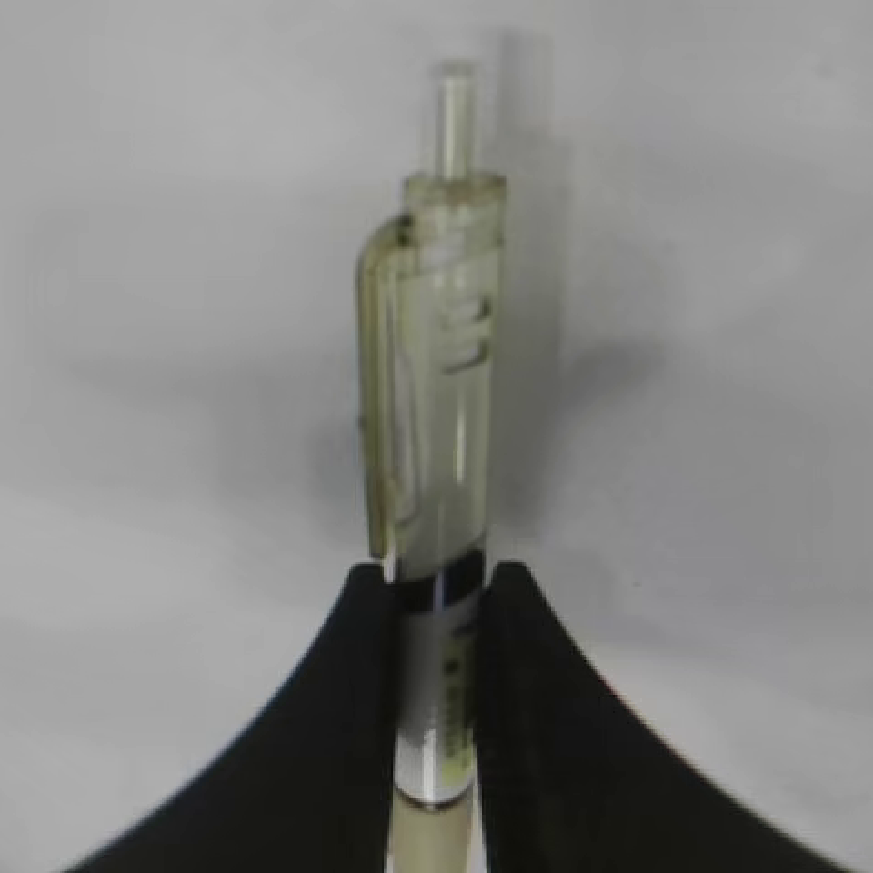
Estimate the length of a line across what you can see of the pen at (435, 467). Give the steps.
Real size ≈ 1.4 cm
Edges: (365, 463), (487, 470)
Size in pixels = sqrt((487 - 365)^2 + (470 - 463)^2) = 122 px
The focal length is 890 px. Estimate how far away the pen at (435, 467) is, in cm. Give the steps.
Distance from the camera = focal length * real size / size in pixels = 890 * 1.4 / 122 = 10.2 cm
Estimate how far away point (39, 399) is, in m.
0.138
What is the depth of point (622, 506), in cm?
12.6
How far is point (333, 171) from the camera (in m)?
0.112
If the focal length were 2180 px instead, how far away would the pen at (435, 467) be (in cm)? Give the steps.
Distance from the camera = focal length * real size / size in pixels = 2180 * 1.4 / 122 = 25.0 cm
